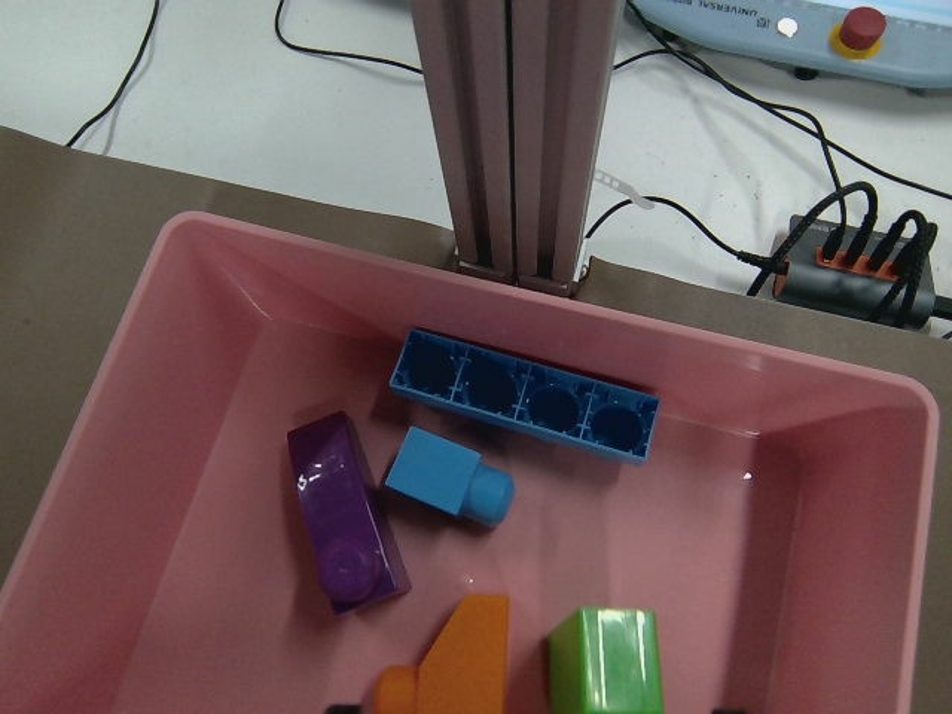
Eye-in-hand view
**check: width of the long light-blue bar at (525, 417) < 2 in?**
yes

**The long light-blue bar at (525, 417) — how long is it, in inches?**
5.0 in

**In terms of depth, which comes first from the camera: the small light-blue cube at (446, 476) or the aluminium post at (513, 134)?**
the aluminium post

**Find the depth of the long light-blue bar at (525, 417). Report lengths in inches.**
13.2 in

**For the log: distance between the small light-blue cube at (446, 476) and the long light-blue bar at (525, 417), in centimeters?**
4.8 cm

